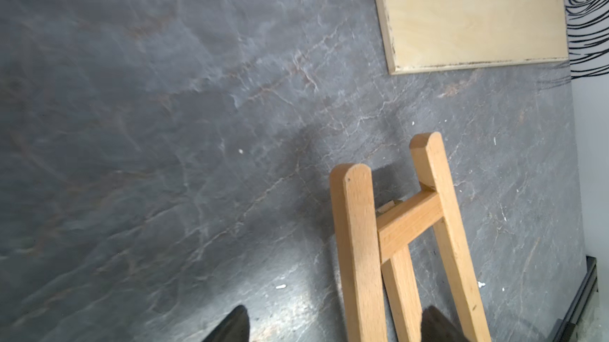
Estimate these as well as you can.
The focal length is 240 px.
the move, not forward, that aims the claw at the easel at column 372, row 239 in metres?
Right by 0.02 m, up by 0.00 m
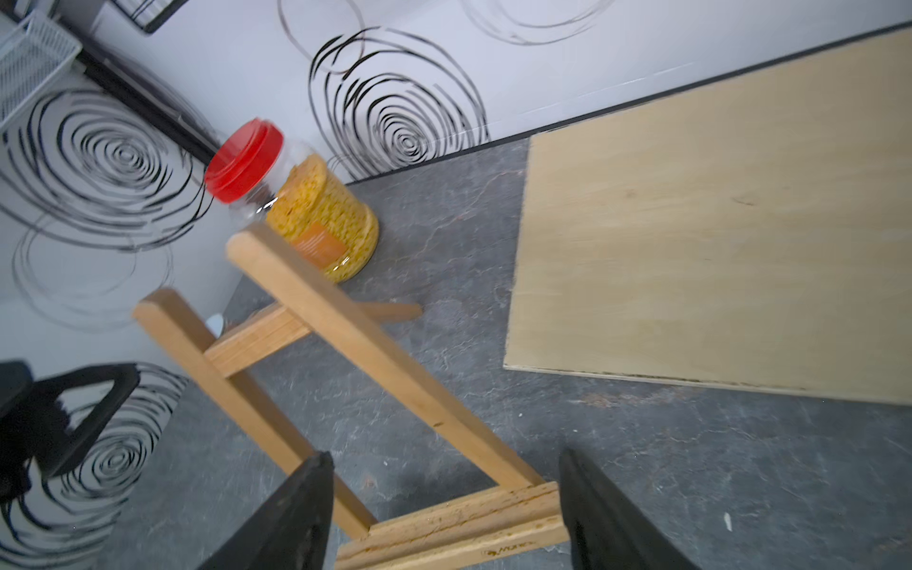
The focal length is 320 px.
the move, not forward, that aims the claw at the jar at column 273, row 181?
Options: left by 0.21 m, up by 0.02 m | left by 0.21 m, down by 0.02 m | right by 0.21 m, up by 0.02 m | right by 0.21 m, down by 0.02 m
left by 0.21 m, up by 0.02 m
